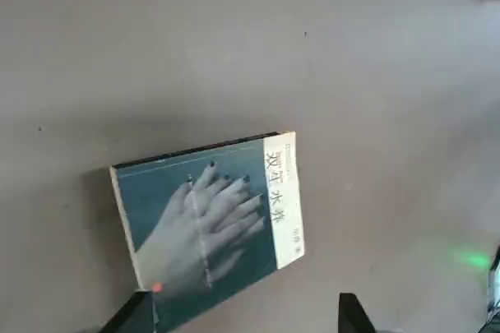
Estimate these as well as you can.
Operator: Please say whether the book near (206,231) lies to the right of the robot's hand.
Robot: No
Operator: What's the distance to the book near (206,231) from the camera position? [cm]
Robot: 32.1 centimetres
